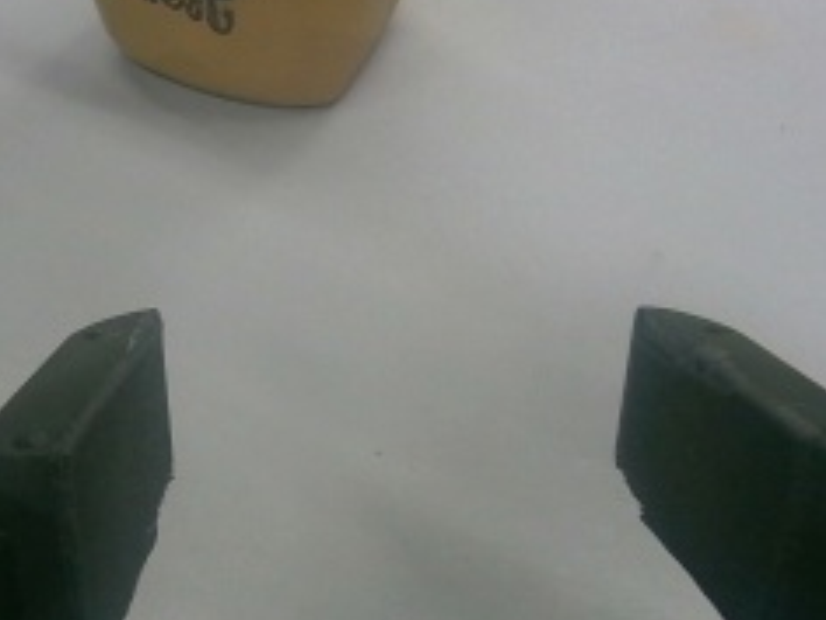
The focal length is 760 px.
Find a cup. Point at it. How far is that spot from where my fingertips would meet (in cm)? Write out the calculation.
Where the fingertips would meet: at (401, 412), depth ≈ 11.2 cm
Cup: at (253, 22), depth ≈ 17.9 cm
Forward = object depth - fingertip depth = 17.9 - 11.2 = 6.7 cm
Right of the fingertips ≈ -3.0 cm
Down from the fingertips ≈ -8.8 cm
Distance = sqrt(forward^2 + right^2 + down^2) = sqrt(6.7^2 + (-3.0)^2 + (-8.8)^2) = 11.5 cm
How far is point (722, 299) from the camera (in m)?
0.17
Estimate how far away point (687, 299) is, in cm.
17.2
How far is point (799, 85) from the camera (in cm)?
20.9
